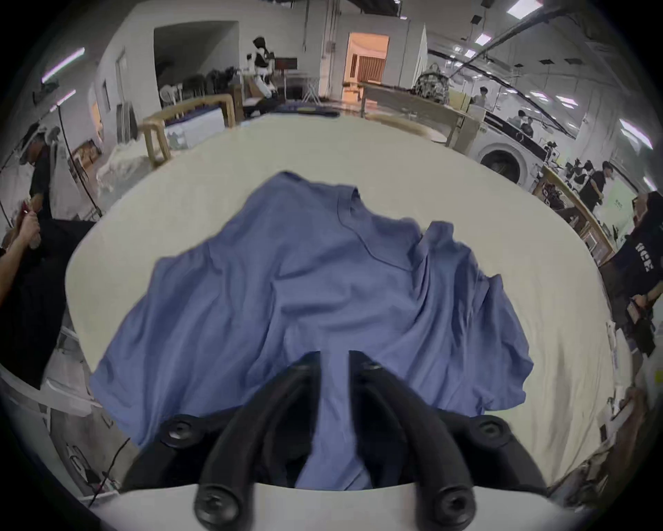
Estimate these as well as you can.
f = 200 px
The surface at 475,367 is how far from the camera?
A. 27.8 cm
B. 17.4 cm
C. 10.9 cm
B
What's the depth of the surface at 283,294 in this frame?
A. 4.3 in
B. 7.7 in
B
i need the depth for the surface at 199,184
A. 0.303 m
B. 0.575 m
A
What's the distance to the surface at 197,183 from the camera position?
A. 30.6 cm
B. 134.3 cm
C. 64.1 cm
A
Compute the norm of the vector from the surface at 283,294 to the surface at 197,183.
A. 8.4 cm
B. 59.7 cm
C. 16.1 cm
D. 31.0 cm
D
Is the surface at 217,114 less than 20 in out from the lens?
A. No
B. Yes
A
